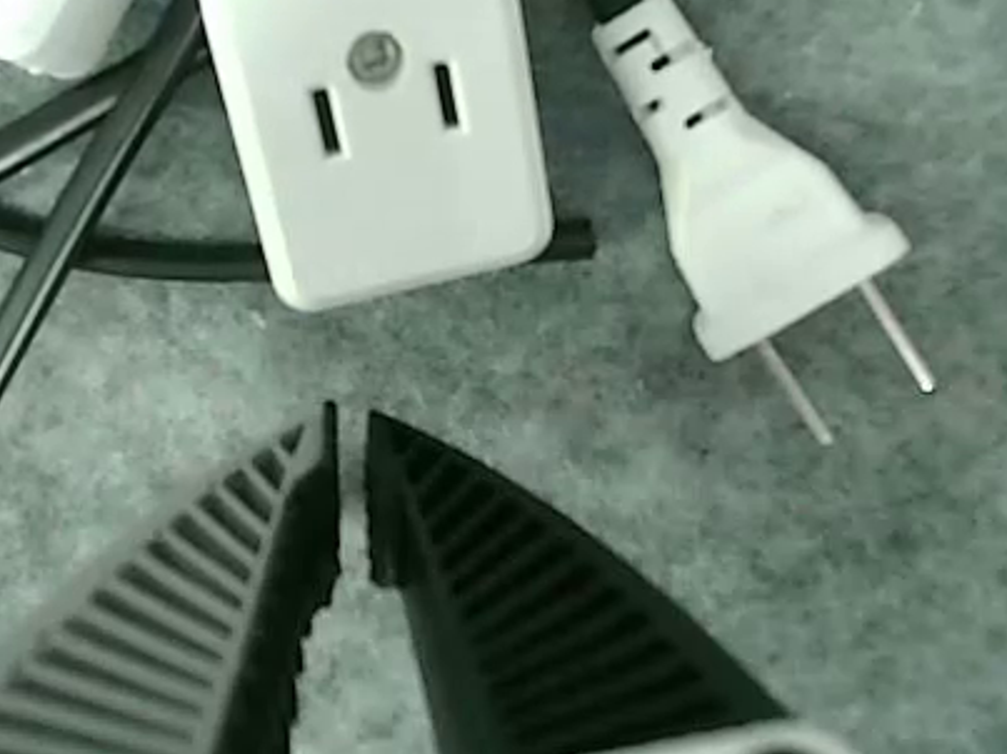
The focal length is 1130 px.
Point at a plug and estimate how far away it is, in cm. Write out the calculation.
Location: (768, 235)
Endpoints: (687, 285), (815, 159)
Span in the image = sqrt((815 - 687)^2 + (285 - 159)^2) = 180 px
Physical span ≈ 1.9 cm
Distance = focal length * physical span / span in the image = 1130 * 1.9 / 180 = 11.9 cm
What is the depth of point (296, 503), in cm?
10.8
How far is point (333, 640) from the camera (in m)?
0.14
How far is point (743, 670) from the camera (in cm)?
8.6
